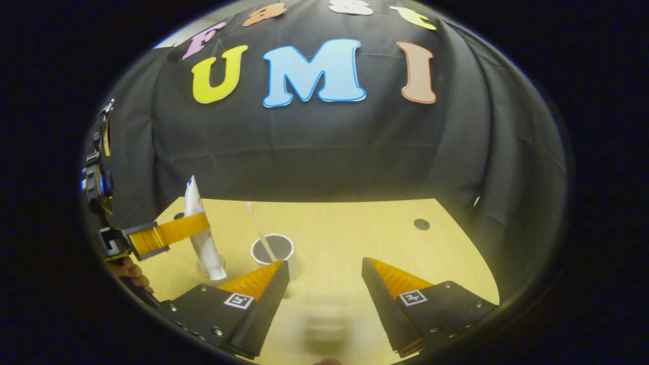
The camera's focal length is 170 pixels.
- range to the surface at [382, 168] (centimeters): 60
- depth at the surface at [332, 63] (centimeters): 41
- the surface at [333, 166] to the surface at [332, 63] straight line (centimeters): 44
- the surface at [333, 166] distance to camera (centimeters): 61
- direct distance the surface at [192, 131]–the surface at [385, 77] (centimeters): 86
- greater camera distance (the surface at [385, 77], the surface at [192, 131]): surface at [192, 131]
